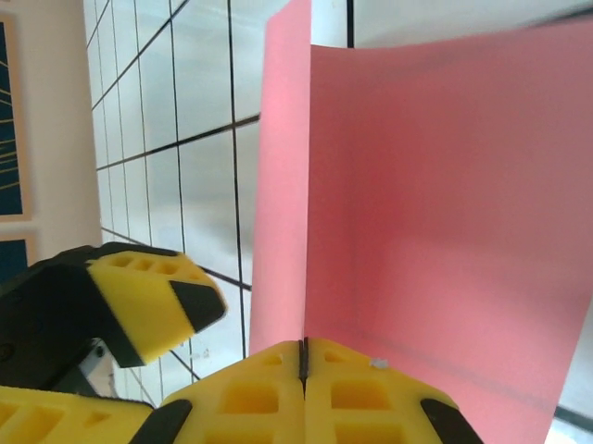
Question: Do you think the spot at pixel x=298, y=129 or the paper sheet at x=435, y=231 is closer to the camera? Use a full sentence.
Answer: From the camera's viewpoint, the closer of the spot at pixel x=298, y=129 and the paper sheet at x=435, y=231 is the paper sheet at x=435, y=231.

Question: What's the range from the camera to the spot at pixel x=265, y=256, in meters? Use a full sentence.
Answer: The estimated depth of the spot at pixel x=265, y=256 from the camera is 0.202 m.

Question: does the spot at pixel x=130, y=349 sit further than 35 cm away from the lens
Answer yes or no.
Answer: No.

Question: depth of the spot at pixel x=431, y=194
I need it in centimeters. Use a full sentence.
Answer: Measured from the camera, the spot at pixel x=431, y=194 is 12.1 cm away.

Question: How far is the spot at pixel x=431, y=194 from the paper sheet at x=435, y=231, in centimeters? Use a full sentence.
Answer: The estimated distance from the paper sheet at x=435, y=231 to the spot at pixel x=431, y=194 is 1.2 cm.

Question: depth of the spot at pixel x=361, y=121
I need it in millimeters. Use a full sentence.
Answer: The distance between the lens and the spot at pixel x=361, y=121 is 142 mm.

